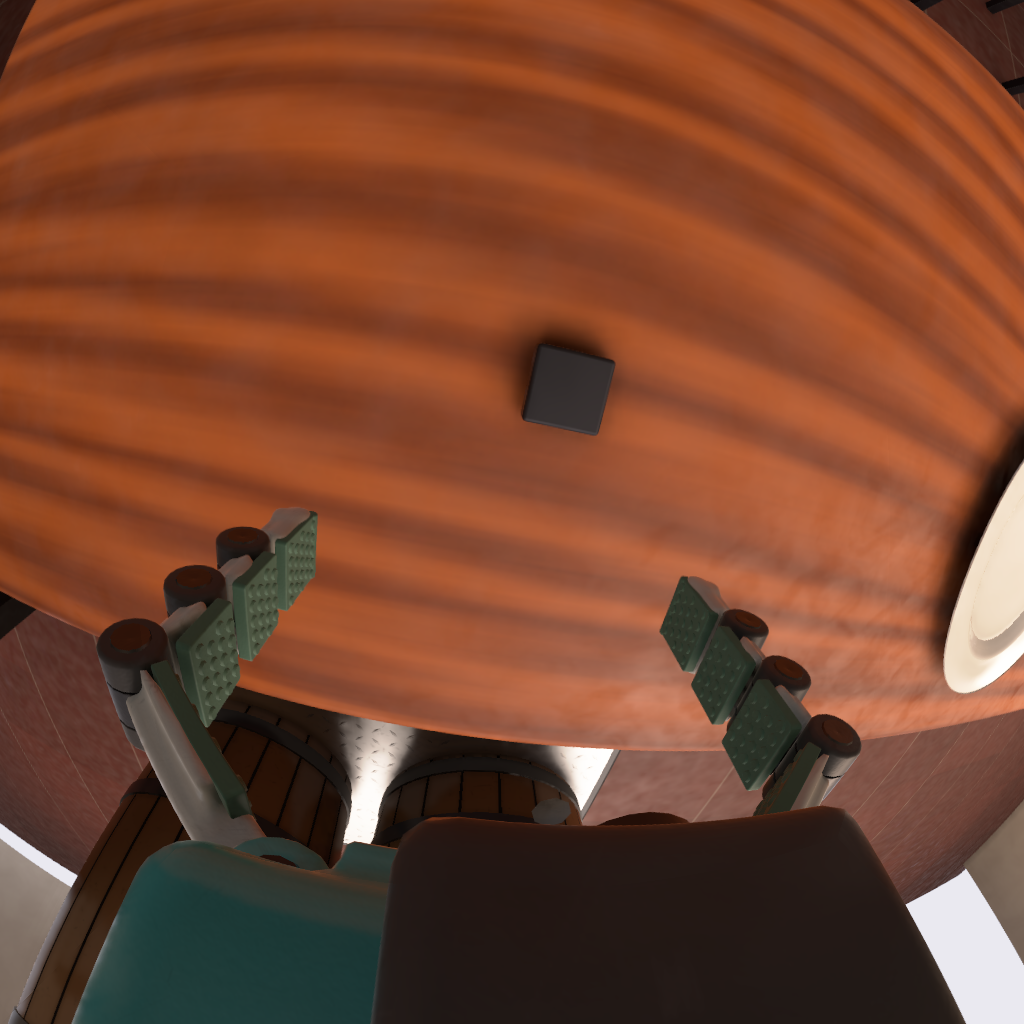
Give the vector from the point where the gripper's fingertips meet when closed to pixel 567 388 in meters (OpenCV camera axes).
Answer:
(0.027, -0.072, 0.047)

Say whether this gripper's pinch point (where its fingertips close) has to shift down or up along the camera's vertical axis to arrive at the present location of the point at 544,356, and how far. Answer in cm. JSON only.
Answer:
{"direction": "up", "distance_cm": 8.4}

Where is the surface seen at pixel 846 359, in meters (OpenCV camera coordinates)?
(0.178, -0.081, 0.204)

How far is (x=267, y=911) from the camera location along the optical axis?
26mm

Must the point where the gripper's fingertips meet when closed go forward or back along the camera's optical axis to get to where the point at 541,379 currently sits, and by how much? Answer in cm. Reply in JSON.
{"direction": "forward", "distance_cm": 4.5}

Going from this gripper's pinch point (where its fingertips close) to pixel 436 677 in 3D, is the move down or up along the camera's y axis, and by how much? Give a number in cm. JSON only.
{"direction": "down", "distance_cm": 7.4}

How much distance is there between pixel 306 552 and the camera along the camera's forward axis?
0.435 feet

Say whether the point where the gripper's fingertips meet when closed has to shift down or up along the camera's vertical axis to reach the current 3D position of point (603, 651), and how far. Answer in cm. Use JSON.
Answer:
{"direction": "down", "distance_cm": 5.8}

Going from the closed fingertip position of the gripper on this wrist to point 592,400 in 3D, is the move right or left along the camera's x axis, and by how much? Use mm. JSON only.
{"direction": "right", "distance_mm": 38}

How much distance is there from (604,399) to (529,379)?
3.3 cm

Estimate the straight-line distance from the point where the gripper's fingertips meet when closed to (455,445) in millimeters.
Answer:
87

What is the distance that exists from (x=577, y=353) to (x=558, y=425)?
32 millimetres

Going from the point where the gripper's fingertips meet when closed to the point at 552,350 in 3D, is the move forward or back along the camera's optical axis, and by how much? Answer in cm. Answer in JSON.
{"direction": "forward", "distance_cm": 4.1}

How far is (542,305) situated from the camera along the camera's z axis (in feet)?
0.640

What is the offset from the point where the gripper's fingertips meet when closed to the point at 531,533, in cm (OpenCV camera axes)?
(1.3, -1.0, 8.4)

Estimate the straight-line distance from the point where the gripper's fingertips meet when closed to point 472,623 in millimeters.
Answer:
110

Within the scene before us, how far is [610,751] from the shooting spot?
2.392 ft

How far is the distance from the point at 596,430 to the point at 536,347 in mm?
43

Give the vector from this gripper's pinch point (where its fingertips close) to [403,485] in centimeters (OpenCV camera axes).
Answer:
(-4.7, -3.3, 7.3)

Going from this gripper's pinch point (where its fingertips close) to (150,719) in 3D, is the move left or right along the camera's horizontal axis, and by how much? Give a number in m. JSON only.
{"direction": "left", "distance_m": 0.056}
